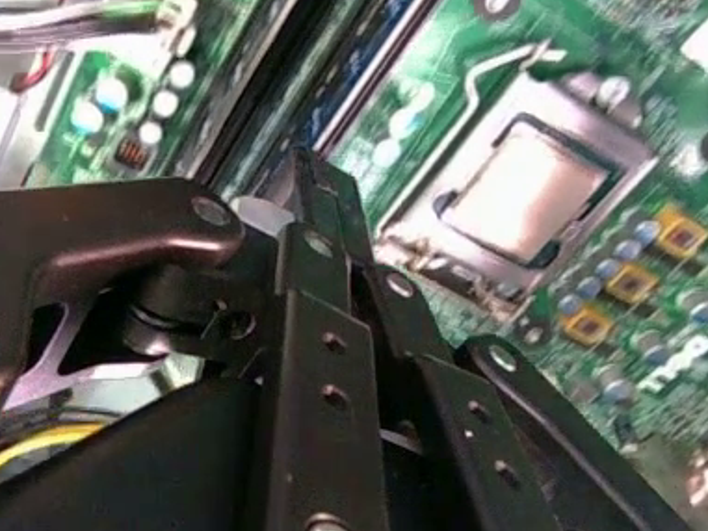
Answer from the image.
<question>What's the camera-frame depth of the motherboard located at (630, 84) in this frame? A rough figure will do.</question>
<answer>192 millimeters.</answer>
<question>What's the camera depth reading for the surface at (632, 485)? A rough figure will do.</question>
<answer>112 millimeters.</answer>
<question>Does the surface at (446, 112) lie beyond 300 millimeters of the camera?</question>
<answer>No.</answer>
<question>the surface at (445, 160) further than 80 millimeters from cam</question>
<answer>Yes.</answer>
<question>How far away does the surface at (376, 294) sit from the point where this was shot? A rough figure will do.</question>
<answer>128 millimeters.</answer>
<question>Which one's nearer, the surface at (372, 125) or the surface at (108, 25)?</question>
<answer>The surface at (108, 25).</answer>
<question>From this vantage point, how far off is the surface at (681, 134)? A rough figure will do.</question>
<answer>201 millimeters.</answer>
